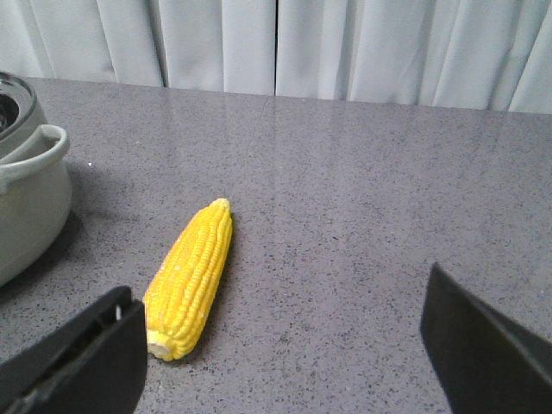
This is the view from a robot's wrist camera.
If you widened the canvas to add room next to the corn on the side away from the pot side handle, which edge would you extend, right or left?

Right

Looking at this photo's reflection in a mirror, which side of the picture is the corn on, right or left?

Right

